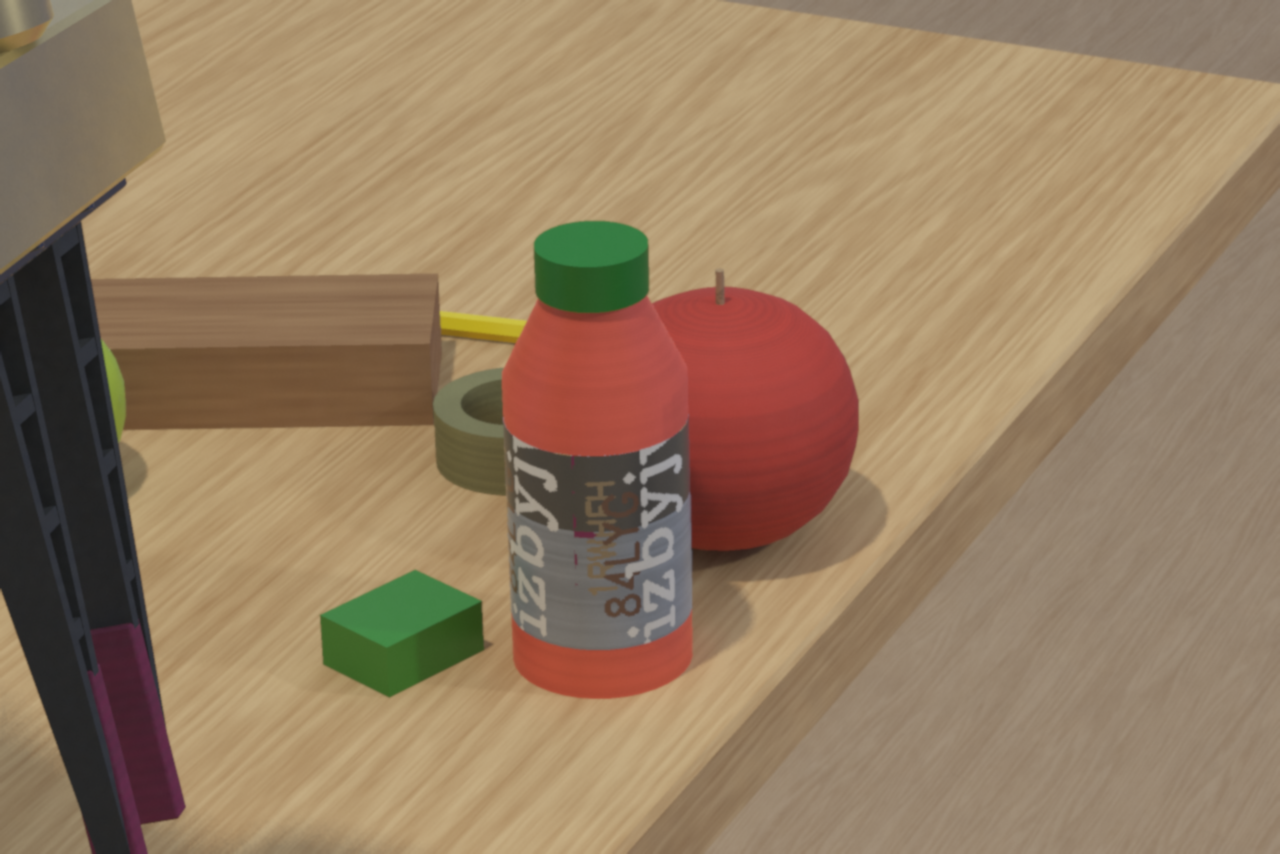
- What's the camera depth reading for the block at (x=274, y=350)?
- 126.0 centimeters
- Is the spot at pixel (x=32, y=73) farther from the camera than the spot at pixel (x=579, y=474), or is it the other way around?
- the spot at pixel (x=579, y=474)
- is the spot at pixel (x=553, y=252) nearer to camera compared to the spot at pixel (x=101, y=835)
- nope
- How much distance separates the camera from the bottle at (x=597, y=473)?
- 109.1 centimeters
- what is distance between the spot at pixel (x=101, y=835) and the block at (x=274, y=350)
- 47.2 centimeters
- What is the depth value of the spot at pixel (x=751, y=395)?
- 115.2 centimeters
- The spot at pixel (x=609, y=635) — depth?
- 111.2 centimeters
